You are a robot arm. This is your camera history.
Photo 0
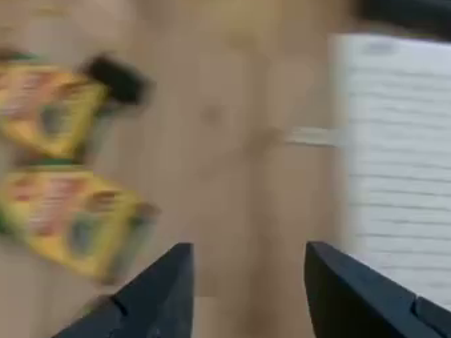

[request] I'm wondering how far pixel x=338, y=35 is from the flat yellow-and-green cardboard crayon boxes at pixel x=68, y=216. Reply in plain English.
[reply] The segment joining the flat yellow-and-green cardboard crayon boxes at pixel x=68, y=216 and pixel x=338, y=35 has a length of 30.0 cm.
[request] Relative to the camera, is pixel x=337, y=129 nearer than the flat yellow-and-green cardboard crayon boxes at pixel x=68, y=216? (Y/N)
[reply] N
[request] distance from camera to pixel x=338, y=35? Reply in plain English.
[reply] The range from the camera to pixel x=338, y=35 is 42.8 cm.
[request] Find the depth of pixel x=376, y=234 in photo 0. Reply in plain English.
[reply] By my estimate, pixel x=376, y=234 in photo 0 is 22.5 cm from the camera.
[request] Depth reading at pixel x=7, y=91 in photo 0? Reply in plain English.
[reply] Pixel x=7, y=91 in photo 0 appears at a camera distance of 35.6 cm.
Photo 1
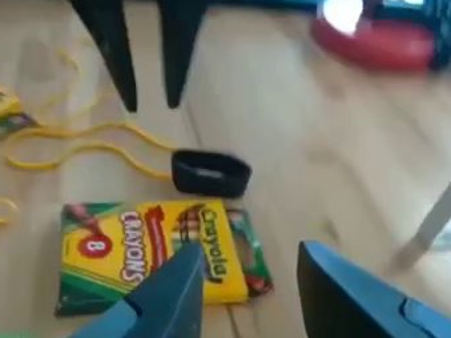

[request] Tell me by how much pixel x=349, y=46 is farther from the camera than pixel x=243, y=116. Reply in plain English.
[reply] In this image, pixel x=349, y=46 is behind pixel x=243, y=116 by roughly 11.5 cm.
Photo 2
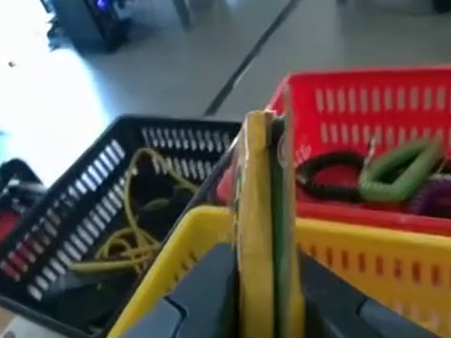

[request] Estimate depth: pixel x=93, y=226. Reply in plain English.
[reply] Pixel x=93, y=226 has a depth from the camera of 28.7 cm.
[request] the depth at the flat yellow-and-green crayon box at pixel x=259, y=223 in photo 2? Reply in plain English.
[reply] The flat yellow-and-green crayon box at pixel x=259, y=223 in photo 2 lies at roughly 8.6 cm from the camera.
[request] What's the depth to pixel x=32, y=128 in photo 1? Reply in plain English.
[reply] Along the camera's viewing axis, pixel x=32, y=128 in photo 1 is 31.3 cm out.
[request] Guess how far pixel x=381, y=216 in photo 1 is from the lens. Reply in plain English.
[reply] Pixel x=381, y=216 in photo 1 sits 30.8 cm from the camera.
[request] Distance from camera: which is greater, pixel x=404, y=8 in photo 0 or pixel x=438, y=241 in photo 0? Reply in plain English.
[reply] Of pixel x=404, y=8 in photo 0 and pixel x=438, y=241 in photo 0, the one farther from the camera is pixel x=404, y=8 in photo 0.
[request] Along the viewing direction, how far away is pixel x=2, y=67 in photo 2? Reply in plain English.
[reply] The distance between the lens and pixel x=2, y=67 in photo 2 is 394.7 cm.
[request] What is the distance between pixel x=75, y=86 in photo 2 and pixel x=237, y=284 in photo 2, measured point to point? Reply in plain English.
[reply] Pixel x=75, y=86 in photo 2 and pixel x=237, y=284 in photo 2 are 326.7 cm apart.
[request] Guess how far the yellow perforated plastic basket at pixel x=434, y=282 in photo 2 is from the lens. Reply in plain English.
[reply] The yellow perforated plastic basket at pixel x=434, y=282 in photo 2 appears at a camera distance of 16.7 cm.
